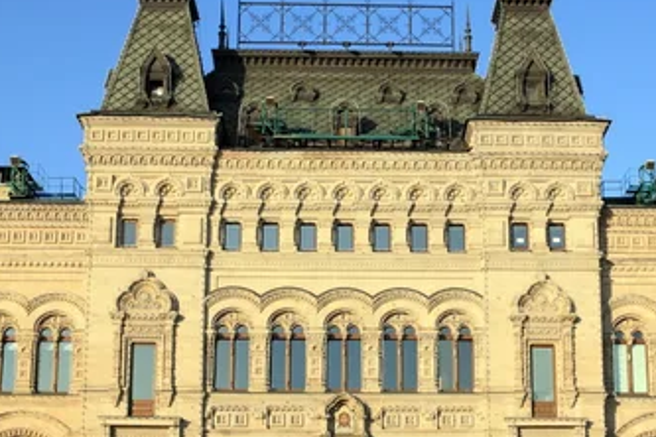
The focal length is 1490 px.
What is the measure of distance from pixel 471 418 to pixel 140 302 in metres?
13.1

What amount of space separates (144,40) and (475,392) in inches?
764

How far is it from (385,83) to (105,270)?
14133 mm

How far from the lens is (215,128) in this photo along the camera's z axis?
57166 mm

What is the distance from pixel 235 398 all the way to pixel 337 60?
15.5m

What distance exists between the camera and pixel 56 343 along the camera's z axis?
5706 centimetres

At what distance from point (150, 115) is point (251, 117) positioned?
4.84m

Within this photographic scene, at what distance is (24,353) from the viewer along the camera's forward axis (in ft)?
186

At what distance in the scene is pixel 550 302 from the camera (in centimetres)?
5612

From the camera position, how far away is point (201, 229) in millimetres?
56505

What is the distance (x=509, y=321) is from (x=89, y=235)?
636 inches

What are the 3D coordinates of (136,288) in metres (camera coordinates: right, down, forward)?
(-7.13, 2.61, 56.02)

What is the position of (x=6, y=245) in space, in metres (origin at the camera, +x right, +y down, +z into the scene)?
(-12.24, 1.01, 57.41)

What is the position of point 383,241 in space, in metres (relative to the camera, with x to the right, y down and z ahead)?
(2.12, 0.87, 57.30)

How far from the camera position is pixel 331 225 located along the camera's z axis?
5699 centimetres

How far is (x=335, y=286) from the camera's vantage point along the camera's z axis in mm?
56497

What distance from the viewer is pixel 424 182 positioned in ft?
188

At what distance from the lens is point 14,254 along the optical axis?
57345mm
